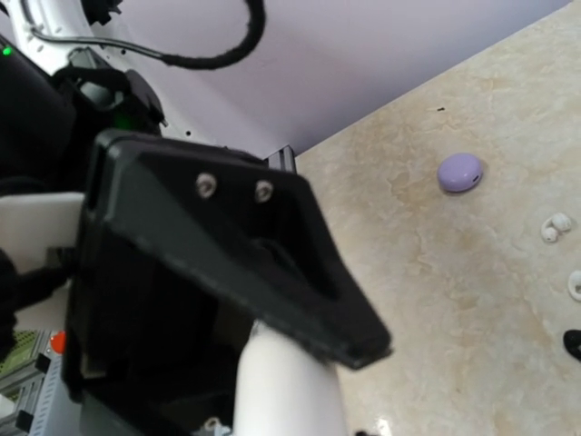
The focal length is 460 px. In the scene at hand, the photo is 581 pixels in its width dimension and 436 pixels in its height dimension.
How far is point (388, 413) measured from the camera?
0.359 metres

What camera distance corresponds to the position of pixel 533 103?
501 millimetres

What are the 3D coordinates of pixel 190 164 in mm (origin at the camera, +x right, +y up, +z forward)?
(-26, 14, 124)

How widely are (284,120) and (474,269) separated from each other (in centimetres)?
43.4

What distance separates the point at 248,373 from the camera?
96mm

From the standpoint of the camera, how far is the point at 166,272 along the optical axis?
0.143 meters

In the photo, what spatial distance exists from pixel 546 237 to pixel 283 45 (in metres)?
0.462

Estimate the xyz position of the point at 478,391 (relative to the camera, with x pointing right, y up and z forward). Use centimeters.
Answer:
(14.8, -13.2, 32.8)

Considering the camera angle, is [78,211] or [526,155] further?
[526,155]

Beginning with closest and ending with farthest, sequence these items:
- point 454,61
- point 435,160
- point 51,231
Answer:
point 51,231, point 435,160, point 454,61

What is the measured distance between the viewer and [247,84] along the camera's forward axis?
0.703 metres

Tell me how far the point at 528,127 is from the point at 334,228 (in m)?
0.255

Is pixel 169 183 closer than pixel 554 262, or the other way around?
pixel 169 183

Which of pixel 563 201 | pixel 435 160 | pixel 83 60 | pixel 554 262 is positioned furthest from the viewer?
pixel 435 160

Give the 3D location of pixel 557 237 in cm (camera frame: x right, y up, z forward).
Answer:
(24.0, -1.7, 37.4)

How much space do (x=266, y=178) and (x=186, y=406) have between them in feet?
0.260

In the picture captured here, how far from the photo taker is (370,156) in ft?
2.018

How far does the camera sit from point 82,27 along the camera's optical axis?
0.991 feet

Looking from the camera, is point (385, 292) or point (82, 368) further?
point (385, 292)

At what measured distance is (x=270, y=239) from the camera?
146 mm

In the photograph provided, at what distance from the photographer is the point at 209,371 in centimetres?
16.1

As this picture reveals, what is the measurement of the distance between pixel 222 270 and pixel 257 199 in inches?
1.47

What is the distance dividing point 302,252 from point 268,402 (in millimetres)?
55
